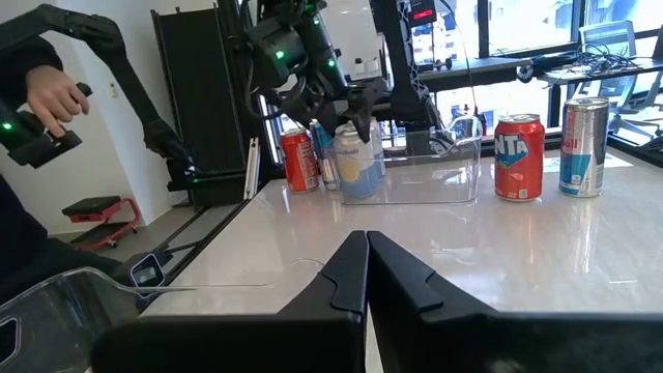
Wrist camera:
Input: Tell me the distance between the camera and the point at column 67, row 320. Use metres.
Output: 0.34 meters.
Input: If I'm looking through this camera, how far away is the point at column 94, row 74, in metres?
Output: 2.42 meters.
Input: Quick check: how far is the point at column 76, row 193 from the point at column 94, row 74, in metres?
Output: 1.01 meters.
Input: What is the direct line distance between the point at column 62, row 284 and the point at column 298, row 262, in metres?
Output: 0.25 meters.
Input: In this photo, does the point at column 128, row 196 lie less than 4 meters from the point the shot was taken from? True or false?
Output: True.
